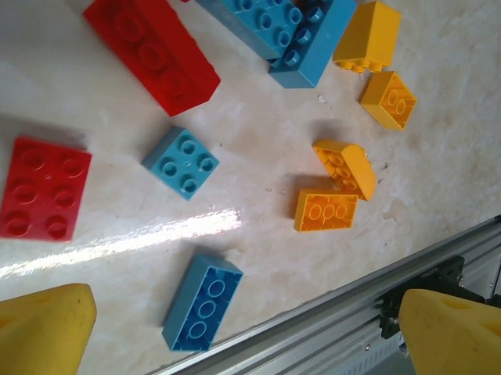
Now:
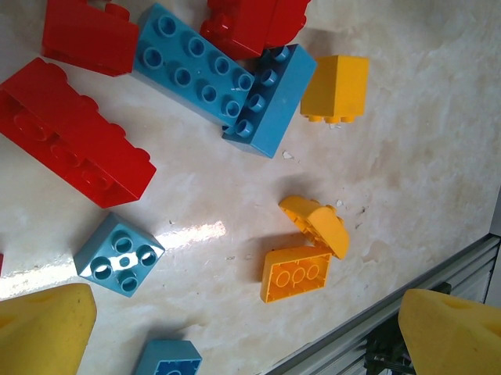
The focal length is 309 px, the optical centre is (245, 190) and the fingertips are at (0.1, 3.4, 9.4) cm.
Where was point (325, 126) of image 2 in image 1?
[356, 77]
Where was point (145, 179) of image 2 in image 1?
[213, 85]
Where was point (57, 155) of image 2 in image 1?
[142, 58]
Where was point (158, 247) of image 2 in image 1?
[215, 157]
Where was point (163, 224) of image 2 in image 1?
[216, 145]
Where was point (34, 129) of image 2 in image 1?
[130, 28]
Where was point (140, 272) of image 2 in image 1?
[199, 177]
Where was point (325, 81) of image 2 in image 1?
[360, 27]
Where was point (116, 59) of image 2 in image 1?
out of view
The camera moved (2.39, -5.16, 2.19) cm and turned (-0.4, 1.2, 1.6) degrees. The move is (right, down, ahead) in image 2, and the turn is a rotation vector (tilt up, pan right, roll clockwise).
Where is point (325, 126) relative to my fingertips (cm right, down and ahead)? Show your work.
Same point in image 1: (356, 77)
Lens distortion: small
Without the rotation = (356, 77) rotated by (0.4, -1.2, -1.6) degrees = (346, 72)
Disparity in y = 72 - 126 = -54 px
Pixels from centre = 72 - 190 = -118 px
Depth = (focal length * move down - pixels from centre * move ahead) / disparity = (309 * (-5.16) - (-118) * 2.19) / (-54) = (-1594.44 - (-258.42)) / (-54) = -1336.02 / (-54) = 24.7 cm
Right of the camera = (x - centre x) * depth / focal length = (325 - 245) * 24.7 / 309 = 6.4 cm
Down from the camera = (y - centre y) * depth / focal length = (126 - 190) * 24.7 / 309 = -5.1 cm
From the fingertips = (right, down, depth) - fingertips = (6.4, -5.1, 24.7) - (0.1, 3.4, 9.4) = (6.3, -8.5, 15.3) cm
Between the fingers? no
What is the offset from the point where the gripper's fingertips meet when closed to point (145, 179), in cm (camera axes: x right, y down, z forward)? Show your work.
Same point in image 1: (213, 85)
Lens distortion: small
Without the rotation = (213, 85) rotated by (0.4, -1.2, -1.6) degrees = (203, 83)
Disparity in y = 83 - 179 = -96 px
Pixels from centre = 83 - 190 = -107 px
Depth = (focal length * move down - pixels from centre * move ahead) / disparity = (309 * (-5.16) - (-107) * 2.19) / (-96) = (-1594.44 - (-234.33)) / (-96) = -1360.11 / (-96) = 14.2 cm
Right of the camera = (x - centre x) * depth / focal length = (145 - 245) * 14.2 / 309 = -4.6 cm
Down from the camera = (y - centre y) * depth / focal length = (179 - 190) * 14.2 / 309 = -0.5 cm
From the fingertips = (right, down, depth) - fingertips = (-4.6, -0.5, 14.2) - (0.1, 3.4, 9.4) = (-4.7, -3.9, 4.8) cm
Between the fingers? no
